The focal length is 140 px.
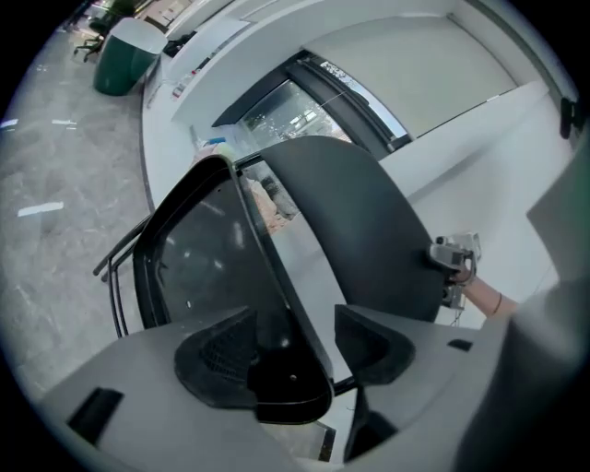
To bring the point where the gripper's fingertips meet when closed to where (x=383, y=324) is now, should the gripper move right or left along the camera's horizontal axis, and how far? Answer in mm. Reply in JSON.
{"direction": "right", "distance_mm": 47}

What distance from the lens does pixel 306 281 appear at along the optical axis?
0.37 m

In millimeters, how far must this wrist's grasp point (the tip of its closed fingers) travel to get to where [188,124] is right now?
968

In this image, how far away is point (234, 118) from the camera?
2.127ft

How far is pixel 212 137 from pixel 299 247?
2.429 feet

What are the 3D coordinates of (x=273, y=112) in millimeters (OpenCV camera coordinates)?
(-138, -708, 630)

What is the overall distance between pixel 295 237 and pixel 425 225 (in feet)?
1.07

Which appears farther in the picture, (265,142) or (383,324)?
(265,142)

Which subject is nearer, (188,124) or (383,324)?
(383,324)

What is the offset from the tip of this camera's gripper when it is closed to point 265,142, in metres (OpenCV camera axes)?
(-0.182, -0.570, 0.561)

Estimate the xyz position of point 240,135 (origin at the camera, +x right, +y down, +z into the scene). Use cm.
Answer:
(-33.2, -58.0, 66.9)

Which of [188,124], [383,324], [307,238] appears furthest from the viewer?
[188,124]

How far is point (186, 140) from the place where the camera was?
19.52 inches

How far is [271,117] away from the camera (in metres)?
0.64

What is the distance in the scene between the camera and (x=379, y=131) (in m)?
0.44

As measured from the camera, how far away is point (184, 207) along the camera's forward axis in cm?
13.2

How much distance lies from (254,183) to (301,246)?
1.197 ft

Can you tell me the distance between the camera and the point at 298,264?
14.35 inches

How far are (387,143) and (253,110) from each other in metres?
0.77

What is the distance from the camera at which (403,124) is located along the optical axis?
1.147 ft

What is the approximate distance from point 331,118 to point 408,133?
363mm

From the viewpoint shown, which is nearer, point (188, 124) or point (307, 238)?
point (307, 238)

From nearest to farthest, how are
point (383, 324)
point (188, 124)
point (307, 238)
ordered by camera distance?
1. point (383, 324)
2. point (307, 238)
3. point (188, 124)

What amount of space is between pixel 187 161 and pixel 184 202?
586 millimetres

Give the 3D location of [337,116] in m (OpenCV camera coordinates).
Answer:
(0.181, -0.539, 0.499)

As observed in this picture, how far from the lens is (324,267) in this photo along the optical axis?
0.35 meters
